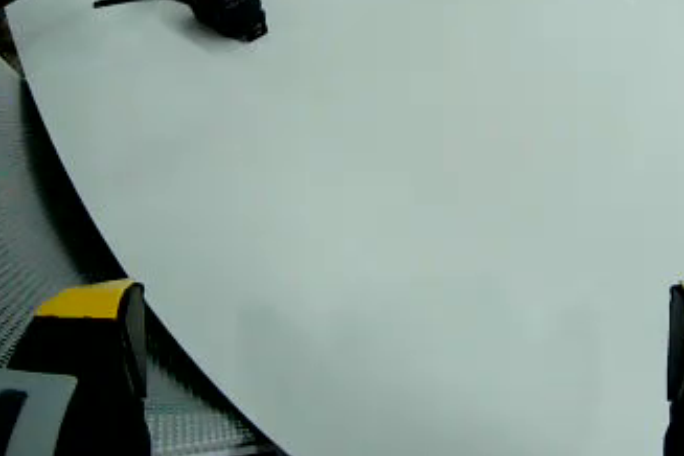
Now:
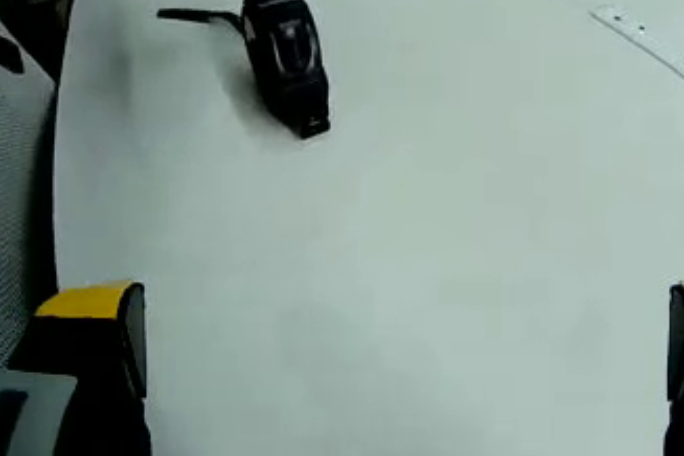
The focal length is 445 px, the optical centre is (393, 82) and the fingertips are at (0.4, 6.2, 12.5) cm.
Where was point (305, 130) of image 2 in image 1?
[250, 34]
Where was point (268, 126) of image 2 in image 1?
[218, 43]
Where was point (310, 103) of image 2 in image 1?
[251, 15]
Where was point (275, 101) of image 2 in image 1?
[219, 23]
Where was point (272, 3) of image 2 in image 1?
out of view
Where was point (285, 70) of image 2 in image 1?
out of view
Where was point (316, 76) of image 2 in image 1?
out of view
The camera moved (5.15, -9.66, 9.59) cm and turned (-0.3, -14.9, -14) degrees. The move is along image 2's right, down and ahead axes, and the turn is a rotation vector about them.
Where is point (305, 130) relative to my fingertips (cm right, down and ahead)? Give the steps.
Same point in image 1: (250, 34)
Lens distortion: small
Corrected for the turn = (250, 34) rotated by (0.3, 14.9, 14) degrees = (384, 16)
Shift in y = 16 − 130 = -114 px
Pixels from centre = 16 − 82 = -66 px
Depth = (focal length × move down − pixels from centre × move ahead) / shift = (445 × (-9.66) − (-66) × 9.59) / (-114) = (-4298.7 − (-632.94)) / (-114) = -3665.76 / (-114) = 32.2 cm
Right of the camera = (x − centre x) × depth / focal length = (305 − 393) × 32.2 / 445 = -6.4 cm
Down from the camera = (y − centre y) × depth / focal length = (130 − 82) × 32.2 / 445 = 3.5 cm
From the fingertips = (right, down, depth) − fingertips = (-6.4, 3.5, 32.2) − (0.4, 6.2, 12.5) = (-6.8, -2.7, 19.7) cm
Would the fingertips close on that exact spot? no
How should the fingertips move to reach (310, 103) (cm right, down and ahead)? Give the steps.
Same point in image 1: (251, 15)
Lens distortion: small
Corrected for the turn = (251, 15) rotated by (0.3, 14.9, 14) degrees = (390, -2)
Shift in y = -2 − 103 = -105 px
Pixels from centre = -2 − 82 = -84 px
Depth = (focal length × move down − pixels from centre × move ahead) / shift = (445 × (-9.66) − (-84) × 9.59) / (-105) = (-4298.7 − (-805.56)) / (-105) = -3493.14 / (-105) = 33.3 cm
Right of the camera = (x − centre x) × depth / focal length = (310 − 393) × 33.3 / 445 = -6.2 cm
Down from the camera = (y − centre y) × depth / focal length = (103 − 82) × 33.3 / 445 = 1.6 cm
From the fingertips = (right, down, depth) − fingertips = (-6.2, 1.6, 33.3) − (0.4, 6.2, 12.5) = (-6.6, -4.6, 20.8) cm
Would the fingertips close on that exact spot? no
